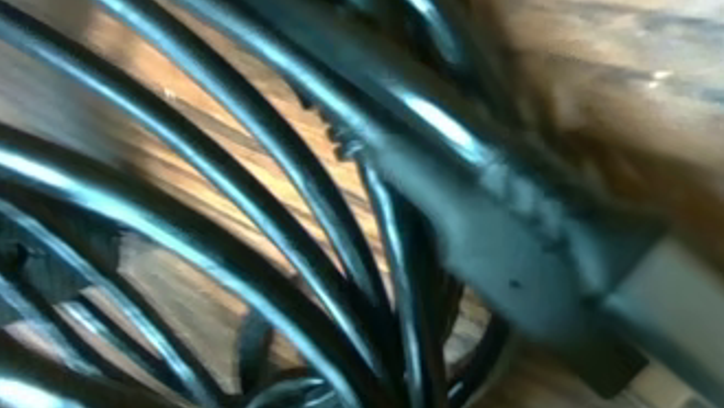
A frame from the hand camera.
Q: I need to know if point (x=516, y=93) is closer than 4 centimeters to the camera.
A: No.
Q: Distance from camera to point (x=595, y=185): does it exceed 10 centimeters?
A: No.
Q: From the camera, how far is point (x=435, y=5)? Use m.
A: Approx. 0.074 meters.
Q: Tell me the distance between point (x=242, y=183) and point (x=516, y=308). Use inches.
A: Approx. 1.5 inches.
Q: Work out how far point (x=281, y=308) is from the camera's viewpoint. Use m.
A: Approx. 0.087 meters.
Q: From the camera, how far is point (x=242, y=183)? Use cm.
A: Approx. 9.3 centimeters.
